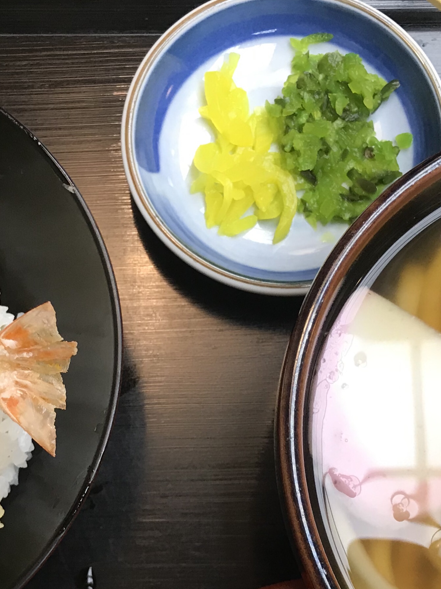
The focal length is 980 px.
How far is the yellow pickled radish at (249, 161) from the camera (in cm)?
33.2
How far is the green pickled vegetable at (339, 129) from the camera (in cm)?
33.1
